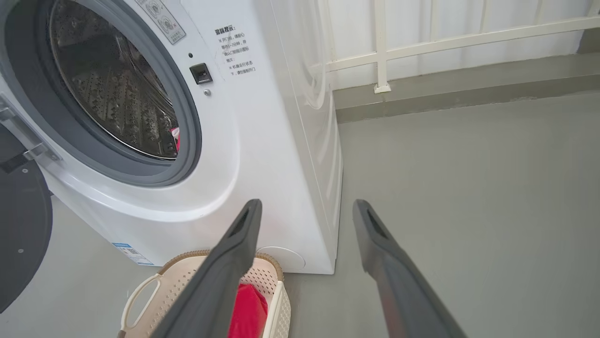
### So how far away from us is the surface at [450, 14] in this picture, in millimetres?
894 millimetres

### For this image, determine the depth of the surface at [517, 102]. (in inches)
32.6 inches

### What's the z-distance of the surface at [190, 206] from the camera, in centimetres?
44.4 centimetres

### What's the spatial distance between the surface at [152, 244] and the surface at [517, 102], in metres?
1.278 metres

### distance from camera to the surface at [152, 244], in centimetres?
54.7 centimetres

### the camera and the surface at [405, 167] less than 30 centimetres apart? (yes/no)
no

